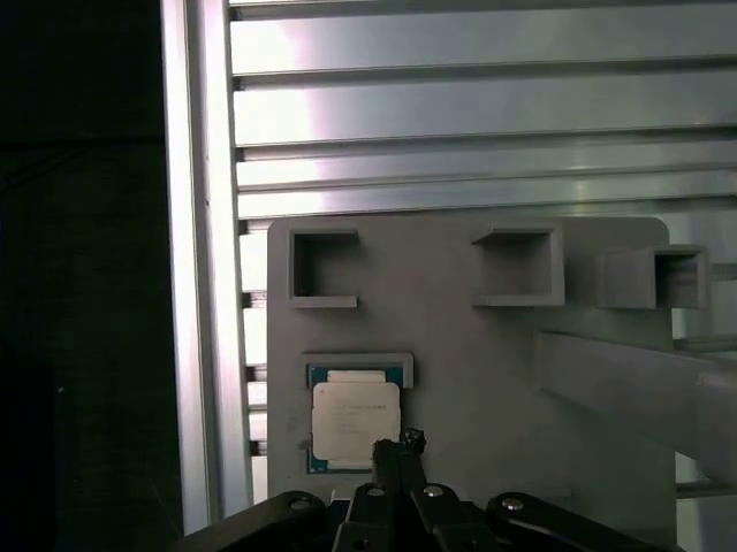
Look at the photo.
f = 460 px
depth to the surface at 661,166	25.5cm.
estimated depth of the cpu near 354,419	22.4cm.
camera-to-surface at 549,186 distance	25.3cm.
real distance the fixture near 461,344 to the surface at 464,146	10.9cm.
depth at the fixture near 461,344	24.2cm.
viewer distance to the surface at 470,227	24.4cm.
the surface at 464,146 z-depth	25.3cm.
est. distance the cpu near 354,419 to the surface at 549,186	16.4cm.
